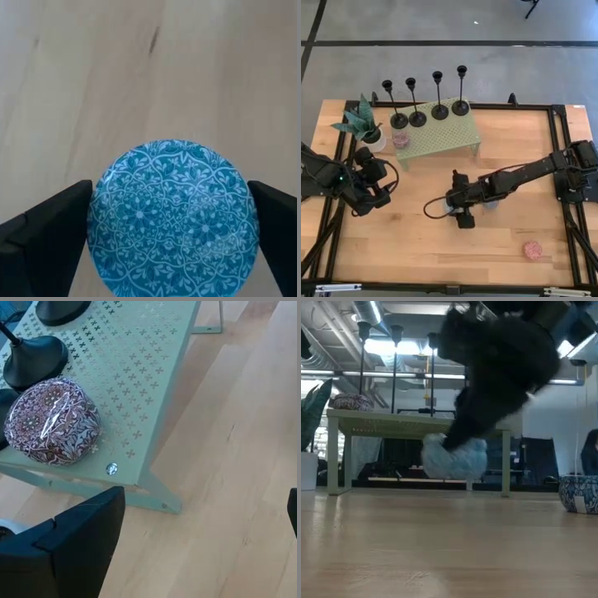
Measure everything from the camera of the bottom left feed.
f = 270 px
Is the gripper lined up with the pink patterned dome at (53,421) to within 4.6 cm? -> No
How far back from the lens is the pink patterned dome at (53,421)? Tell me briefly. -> Its depth is about 18.0 cm.
